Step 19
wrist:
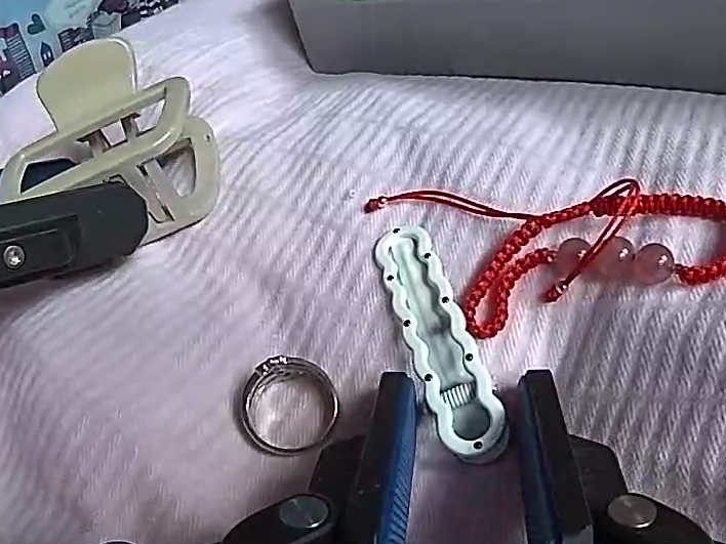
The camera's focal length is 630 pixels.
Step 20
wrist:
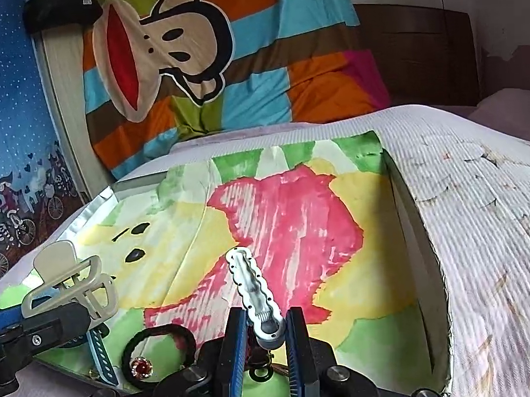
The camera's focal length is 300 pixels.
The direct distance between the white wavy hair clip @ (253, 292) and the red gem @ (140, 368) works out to 0.11 m.
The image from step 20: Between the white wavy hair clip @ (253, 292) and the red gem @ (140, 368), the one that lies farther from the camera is the red gem.
